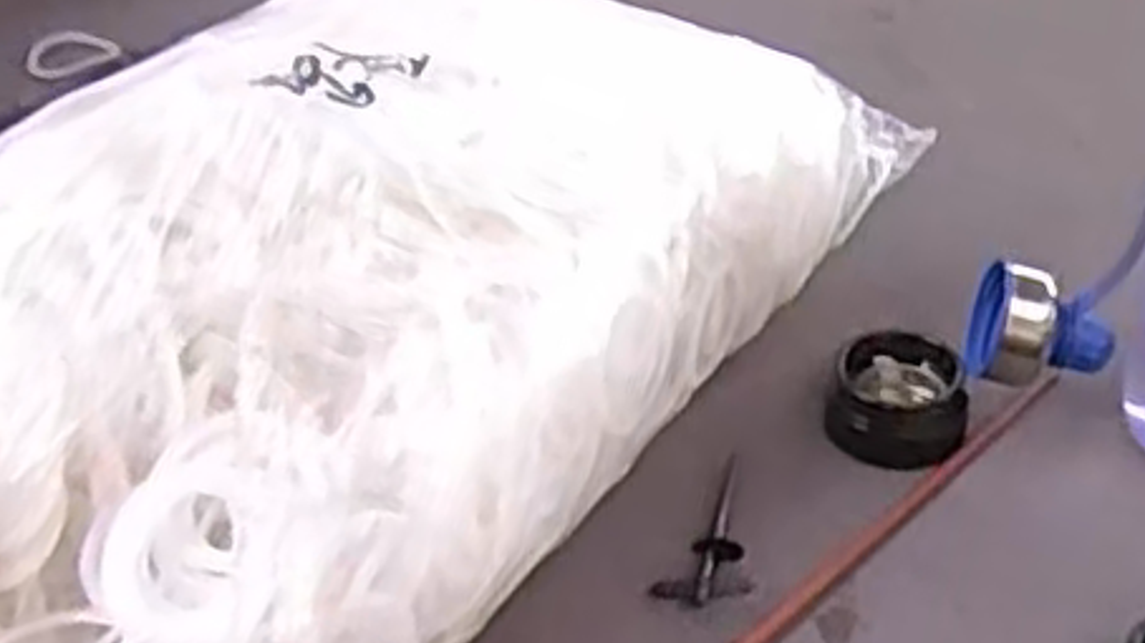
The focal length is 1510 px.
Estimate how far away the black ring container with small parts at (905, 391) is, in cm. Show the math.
Edge pixels: (824, 399), (970, 399)
True size ~ 6.8 cm
Apparent size = 970 - 824 = 146 px
Depth = focal length * true size / apparent size = 1510 * 6.8 / 146 = 70.3 cm
